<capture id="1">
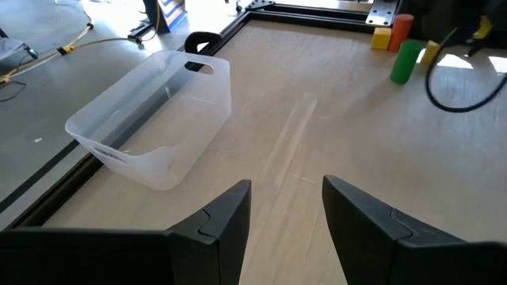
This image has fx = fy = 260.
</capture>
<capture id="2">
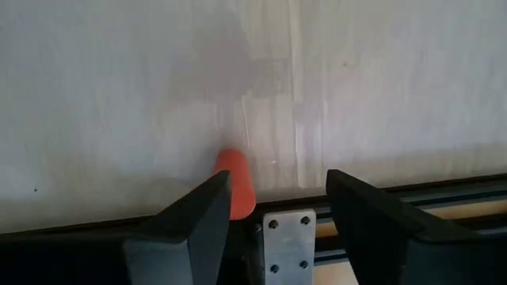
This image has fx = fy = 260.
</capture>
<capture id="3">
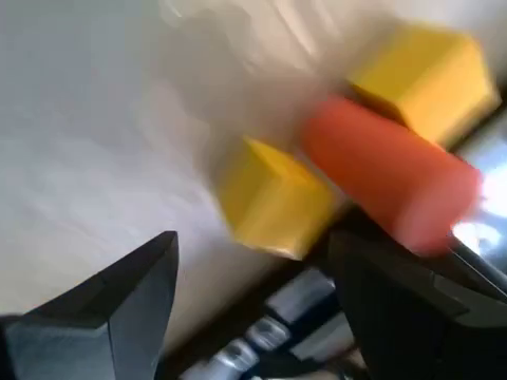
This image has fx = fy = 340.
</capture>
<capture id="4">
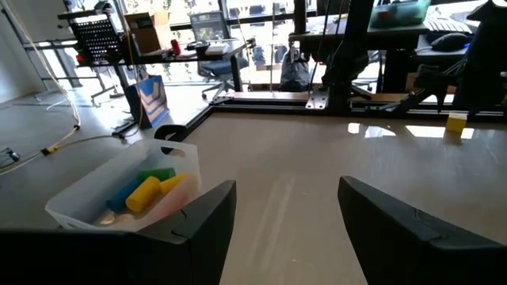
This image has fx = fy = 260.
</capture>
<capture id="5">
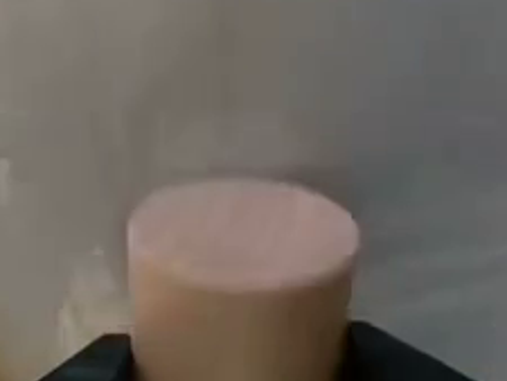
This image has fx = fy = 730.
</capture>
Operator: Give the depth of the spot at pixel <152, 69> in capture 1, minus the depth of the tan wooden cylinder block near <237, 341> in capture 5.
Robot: 12.5 inches
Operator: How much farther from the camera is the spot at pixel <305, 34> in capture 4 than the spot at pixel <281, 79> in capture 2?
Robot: 28.5 inches
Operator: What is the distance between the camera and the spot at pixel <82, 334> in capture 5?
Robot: 5.0 inches
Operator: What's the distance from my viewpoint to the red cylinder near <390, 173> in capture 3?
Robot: 4.4 inches
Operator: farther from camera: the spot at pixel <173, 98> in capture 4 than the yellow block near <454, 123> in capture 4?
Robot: yes
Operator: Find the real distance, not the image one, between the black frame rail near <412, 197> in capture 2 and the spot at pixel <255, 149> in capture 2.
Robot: 6.4 inches
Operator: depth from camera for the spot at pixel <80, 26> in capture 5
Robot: 4.1 inches
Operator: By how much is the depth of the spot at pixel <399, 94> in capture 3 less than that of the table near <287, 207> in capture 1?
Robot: 7.1 inches
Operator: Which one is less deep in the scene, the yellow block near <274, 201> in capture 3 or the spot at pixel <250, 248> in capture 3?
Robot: the yellow block near <274, 201> in capture 3
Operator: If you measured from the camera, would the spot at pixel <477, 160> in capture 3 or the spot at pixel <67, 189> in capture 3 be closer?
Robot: the spot at pixel <67, 189> in capture 3
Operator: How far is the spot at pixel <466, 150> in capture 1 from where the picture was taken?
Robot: 13.2 inches
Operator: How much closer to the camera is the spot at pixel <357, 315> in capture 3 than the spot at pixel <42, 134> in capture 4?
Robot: 114.0 inches
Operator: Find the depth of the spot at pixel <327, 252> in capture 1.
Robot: 10.4 inches
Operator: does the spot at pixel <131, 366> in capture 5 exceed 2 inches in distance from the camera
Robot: yes
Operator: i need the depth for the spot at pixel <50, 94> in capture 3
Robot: 4.1 inches
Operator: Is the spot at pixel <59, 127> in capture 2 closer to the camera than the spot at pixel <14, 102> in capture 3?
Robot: no
